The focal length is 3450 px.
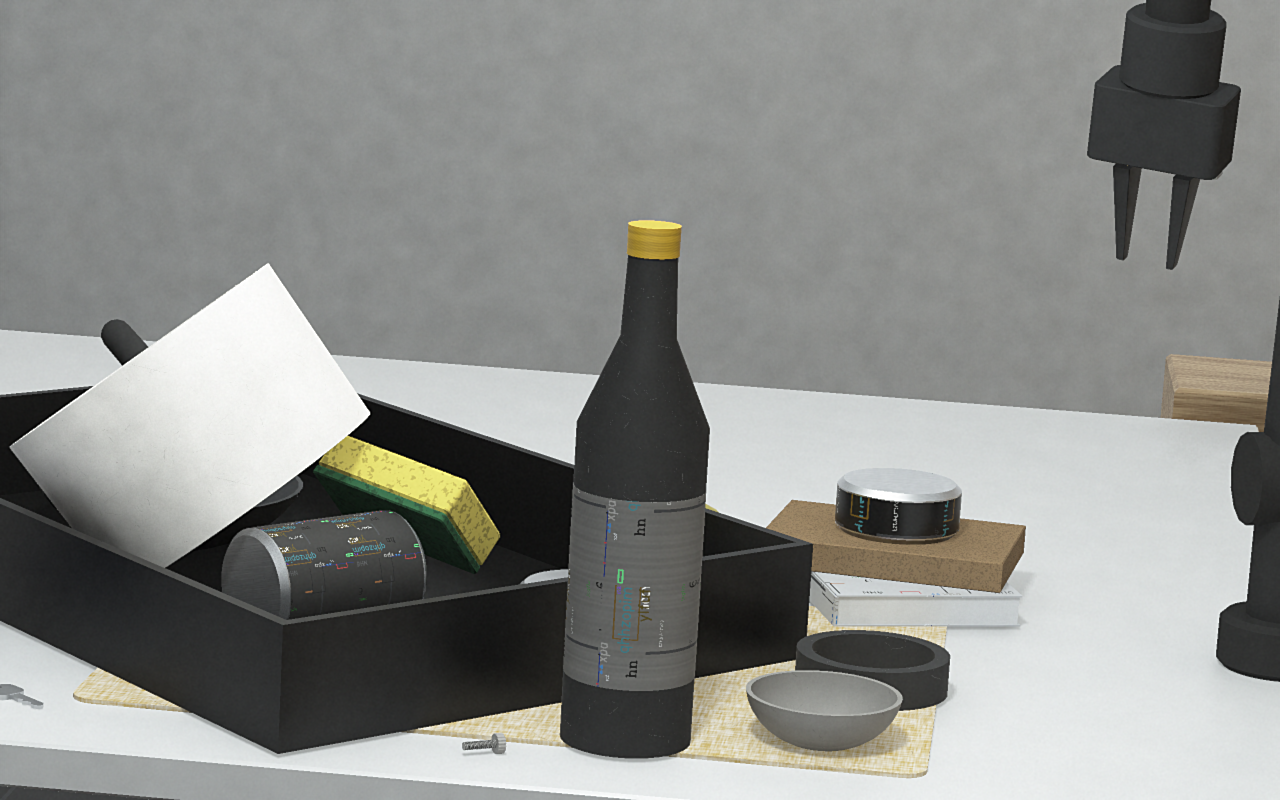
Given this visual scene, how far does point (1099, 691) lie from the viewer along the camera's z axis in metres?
2.16

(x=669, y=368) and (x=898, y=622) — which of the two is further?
(x=898, y=622)

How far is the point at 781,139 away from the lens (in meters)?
5.53

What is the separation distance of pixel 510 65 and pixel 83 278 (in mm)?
780

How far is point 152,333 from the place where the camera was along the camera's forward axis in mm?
5626

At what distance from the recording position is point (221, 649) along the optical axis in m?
1.97

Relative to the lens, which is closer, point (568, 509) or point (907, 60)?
point (568, 509)

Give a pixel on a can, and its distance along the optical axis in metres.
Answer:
[898,506], 2.313 metres

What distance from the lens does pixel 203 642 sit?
1984 millimetres

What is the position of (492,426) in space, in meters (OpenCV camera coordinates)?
(-0.121, 0.022, 2.824)

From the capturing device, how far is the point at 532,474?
7.798 feet

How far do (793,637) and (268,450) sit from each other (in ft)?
1.15

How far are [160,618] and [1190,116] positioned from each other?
0.86m

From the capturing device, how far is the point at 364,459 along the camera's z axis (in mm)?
2195

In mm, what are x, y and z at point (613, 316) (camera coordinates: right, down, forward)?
(-43, -135, 5598)

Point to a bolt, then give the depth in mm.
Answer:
(493, 743), 1962 mm

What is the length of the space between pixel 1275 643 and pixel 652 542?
0.48 meters

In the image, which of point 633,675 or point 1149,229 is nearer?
point 633,675

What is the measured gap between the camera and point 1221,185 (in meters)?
5.53
